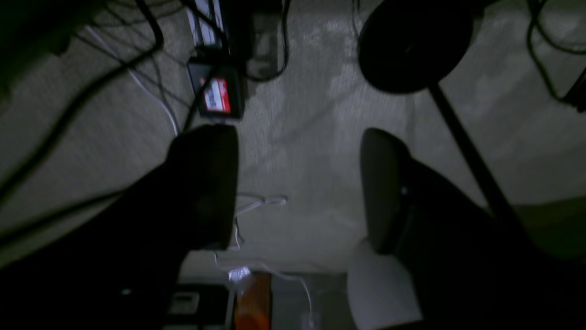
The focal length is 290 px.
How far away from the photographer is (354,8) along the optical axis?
424 millimetres

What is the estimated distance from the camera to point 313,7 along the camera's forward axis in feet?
1.384

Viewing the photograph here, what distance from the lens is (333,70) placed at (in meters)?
0.497

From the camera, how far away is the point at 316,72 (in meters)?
0.499

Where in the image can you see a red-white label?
(216, 95)

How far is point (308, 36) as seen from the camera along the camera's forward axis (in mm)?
453

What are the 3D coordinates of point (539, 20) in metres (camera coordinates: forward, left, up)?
(0.450, -0.389, 0.227)

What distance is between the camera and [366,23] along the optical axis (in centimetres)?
44.0

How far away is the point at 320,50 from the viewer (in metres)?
0.469

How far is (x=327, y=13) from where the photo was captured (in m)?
0.429
